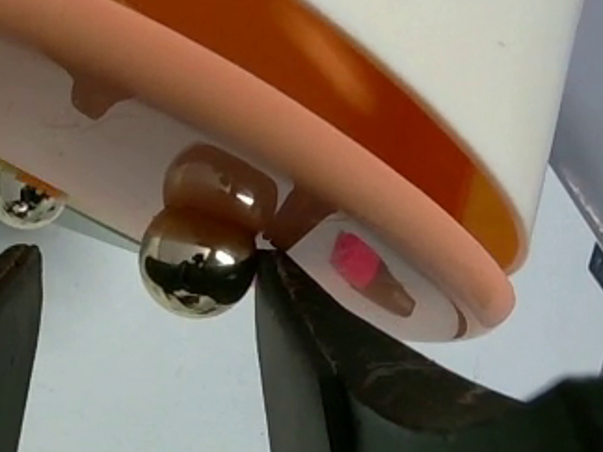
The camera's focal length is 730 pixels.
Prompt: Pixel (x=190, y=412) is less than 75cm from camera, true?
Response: Yes.

